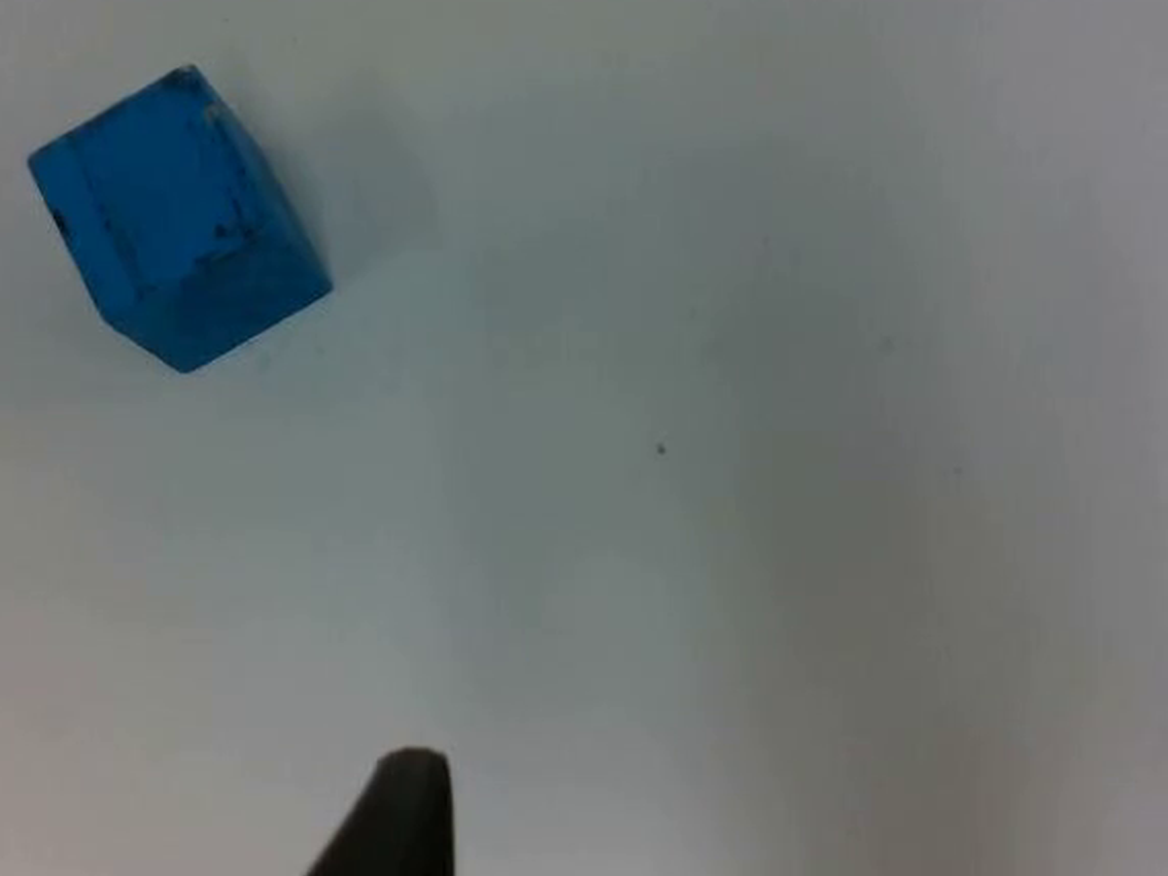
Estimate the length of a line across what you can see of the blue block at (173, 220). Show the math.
Real span ≈ 6.8 cm
Opposite edges: (110, 108), (243, 343)
Apparent span = √((243 - 110)² + (343 - 108)²) = 270 px
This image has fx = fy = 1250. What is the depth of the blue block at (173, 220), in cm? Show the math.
Depth = focal length × real span / apparent span = 1250 × 6.8 / 270 = 31.5 cm
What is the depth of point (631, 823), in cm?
31.2
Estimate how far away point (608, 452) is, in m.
0.330
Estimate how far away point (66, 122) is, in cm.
37.2
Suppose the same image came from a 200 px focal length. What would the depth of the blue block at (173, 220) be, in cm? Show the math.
Depth = focal length × real span / apparent span = 200 × 6.8 / 270 = 5.0 cm
